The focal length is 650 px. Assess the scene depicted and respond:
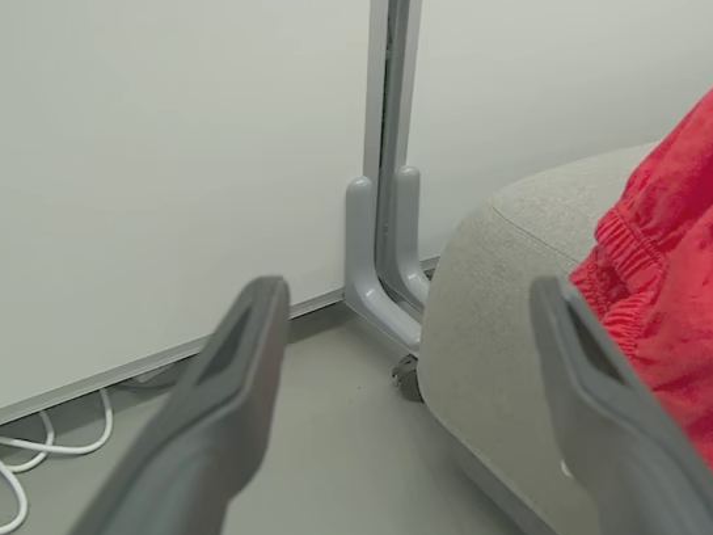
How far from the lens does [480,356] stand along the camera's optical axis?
55.0 centimetres

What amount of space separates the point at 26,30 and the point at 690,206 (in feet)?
1.81

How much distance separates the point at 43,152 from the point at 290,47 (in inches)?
10.35

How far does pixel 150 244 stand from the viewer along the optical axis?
70.7cm

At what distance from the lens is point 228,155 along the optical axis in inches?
27.92

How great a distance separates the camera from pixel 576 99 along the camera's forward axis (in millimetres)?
985

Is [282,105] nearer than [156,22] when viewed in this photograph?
No

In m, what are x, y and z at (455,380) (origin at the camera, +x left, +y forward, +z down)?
(-0.094, 0.590, 0.105)

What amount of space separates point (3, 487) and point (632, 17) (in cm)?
105.3

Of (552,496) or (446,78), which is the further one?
(446,78)

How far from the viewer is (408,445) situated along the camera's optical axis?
763 millimetres

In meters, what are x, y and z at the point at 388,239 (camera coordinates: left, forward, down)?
(-0.049, 0.905, -0.040)

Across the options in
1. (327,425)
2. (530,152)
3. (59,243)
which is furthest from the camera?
(530,152)

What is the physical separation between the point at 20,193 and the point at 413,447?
0.49 meters

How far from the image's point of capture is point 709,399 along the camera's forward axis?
0.518 ft

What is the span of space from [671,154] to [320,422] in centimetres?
64.9

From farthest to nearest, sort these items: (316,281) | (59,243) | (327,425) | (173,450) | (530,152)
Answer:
(530,152), (316,281), (327,425), (59,243), (173,450)

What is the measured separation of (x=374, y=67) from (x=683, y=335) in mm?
654

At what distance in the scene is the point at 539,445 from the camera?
506 mm

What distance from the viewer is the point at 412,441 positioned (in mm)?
770

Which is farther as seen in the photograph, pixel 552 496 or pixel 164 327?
pixel 164 327

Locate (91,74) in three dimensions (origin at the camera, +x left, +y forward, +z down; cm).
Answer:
(23.6, 59.7, -17.4)

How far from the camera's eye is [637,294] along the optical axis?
191 mm
